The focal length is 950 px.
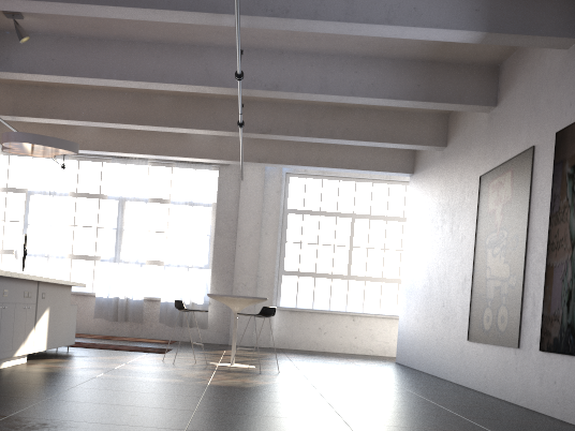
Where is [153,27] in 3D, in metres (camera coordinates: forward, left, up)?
(11.25, 1.57, 2.18)

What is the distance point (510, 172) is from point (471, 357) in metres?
2.46

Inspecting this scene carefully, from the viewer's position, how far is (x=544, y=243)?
949 centimetres

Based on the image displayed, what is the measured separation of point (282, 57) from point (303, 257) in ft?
29.6

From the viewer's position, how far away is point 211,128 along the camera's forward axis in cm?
1471

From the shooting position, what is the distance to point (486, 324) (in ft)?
37.3

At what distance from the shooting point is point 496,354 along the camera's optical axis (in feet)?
35.5

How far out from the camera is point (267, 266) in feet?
66.1

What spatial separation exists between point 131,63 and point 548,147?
5.13 metres

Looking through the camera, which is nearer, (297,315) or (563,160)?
(563,160)

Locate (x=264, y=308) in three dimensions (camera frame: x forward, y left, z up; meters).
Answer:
(11.78, 0.29, -1.16)

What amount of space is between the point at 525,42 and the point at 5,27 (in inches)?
242

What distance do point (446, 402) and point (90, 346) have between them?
272 inches

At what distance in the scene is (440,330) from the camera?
1398 centimetres

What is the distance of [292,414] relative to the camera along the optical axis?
23.4 ft

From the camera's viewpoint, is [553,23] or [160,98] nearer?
[553,23]

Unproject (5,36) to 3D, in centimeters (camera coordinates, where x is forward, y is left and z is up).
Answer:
(1179, 348, 219)

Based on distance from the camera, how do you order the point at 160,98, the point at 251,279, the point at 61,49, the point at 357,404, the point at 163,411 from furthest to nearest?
the point at 251,279
the point at 160,98
the point at 61,49
the point at 357,404
the point at 163,411

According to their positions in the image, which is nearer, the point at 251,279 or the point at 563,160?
the point at 563,160

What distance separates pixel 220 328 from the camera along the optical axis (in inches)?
786

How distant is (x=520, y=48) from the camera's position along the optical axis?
1112cm

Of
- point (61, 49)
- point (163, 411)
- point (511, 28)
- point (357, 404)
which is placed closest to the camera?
point (163, 411)

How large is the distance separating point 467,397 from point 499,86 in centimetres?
393
